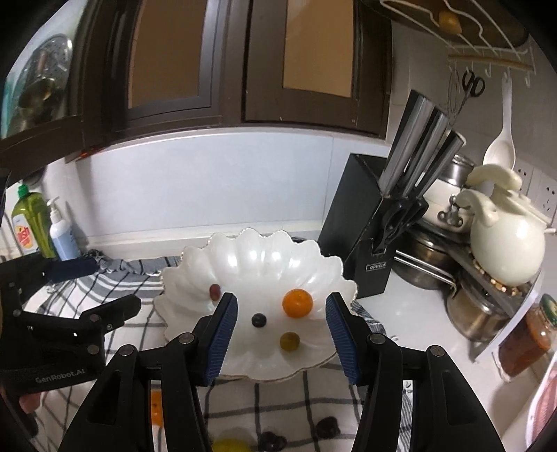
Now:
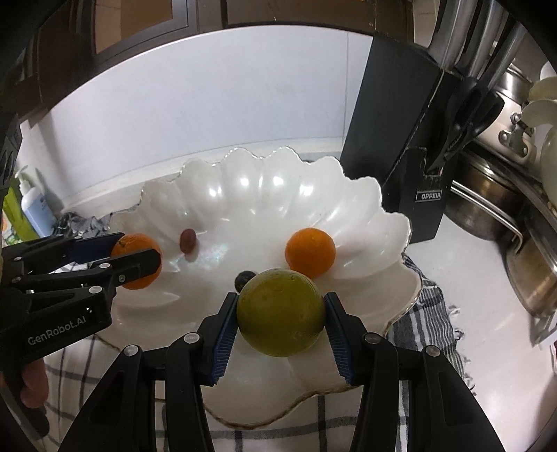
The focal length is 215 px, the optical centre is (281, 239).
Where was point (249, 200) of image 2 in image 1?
[256, 268]
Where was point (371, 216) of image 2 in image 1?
[335, 281]
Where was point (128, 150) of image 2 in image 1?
[161, 213]
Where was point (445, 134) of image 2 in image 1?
[382, 232]
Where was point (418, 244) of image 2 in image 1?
[369, 297]
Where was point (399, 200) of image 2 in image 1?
[354, 270]
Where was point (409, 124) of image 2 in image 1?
[360, 227]
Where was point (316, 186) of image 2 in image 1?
[301, 260]
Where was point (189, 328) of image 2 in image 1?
hidden
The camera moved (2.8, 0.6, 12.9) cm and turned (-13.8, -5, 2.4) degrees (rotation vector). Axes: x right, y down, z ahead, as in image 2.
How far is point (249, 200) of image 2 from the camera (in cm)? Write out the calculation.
Same point in image 1: (256, 268)
Lens distortion: small
With the camera's turn undone = (256, 268) rotated by (13.8, 5, -2.4) degrees = (275, 217)
Parallax in x = 275 - 249 = 26 px
Pixels from centre = 275 - 281 = -6 px
Depth = (focal length * move right - pixels from centre * move ahead) / parallax = (215 * 2.8 - (-6) * 12.9) / 26 = (602 - (-77.4)) / 26 = 679.4 / 26 = 26.1 cm
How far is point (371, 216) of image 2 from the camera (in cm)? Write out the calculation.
Same point in image 1: (335, 281)
Lens distortion: too large to triangulate
Estimated depth: about 19.0 cm
